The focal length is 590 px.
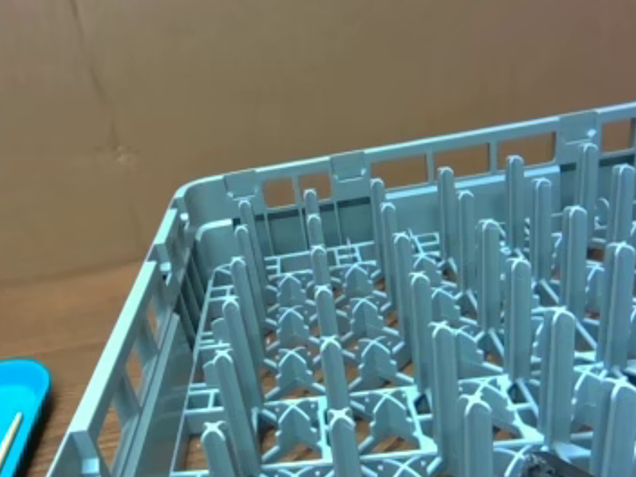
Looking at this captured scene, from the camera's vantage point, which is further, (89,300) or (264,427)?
(89,300)

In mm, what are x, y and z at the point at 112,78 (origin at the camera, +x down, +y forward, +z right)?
(-152, 542, -195)

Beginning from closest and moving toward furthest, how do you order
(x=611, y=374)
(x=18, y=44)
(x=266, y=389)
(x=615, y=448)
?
(x=615, y=448) < (x=611, y=374) < (x=266, y=389) < (x=18, y=44)

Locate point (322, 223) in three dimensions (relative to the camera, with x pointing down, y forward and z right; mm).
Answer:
(-13, 536, 2)

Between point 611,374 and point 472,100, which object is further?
point 472,100

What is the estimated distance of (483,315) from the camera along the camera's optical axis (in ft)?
1.329

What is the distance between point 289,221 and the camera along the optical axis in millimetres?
533

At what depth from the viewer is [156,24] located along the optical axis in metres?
0.527

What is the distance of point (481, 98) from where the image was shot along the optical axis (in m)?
0.585

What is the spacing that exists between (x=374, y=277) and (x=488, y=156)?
144 mm

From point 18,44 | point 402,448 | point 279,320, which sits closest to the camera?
point 402,448

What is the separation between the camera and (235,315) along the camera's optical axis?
0.336 metres

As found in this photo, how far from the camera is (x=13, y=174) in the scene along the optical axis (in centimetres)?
56.9

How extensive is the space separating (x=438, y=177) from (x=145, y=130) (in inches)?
11.07

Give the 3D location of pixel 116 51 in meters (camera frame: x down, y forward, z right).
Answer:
(-0.175, 0.533, -0.188)

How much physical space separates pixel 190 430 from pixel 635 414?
234 mm

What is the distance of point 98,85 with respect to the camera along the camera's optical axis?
54.3 centimetres

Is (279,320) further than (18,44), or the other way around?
(18,44)

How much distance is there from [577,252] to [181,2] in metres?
0.381

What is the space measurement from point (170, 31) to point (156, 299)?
11.07 inches

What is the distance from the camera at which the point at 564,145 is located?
0.516 meters

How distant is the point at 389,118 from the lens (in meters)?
0.585

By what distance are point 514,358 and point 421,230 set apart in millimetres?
202
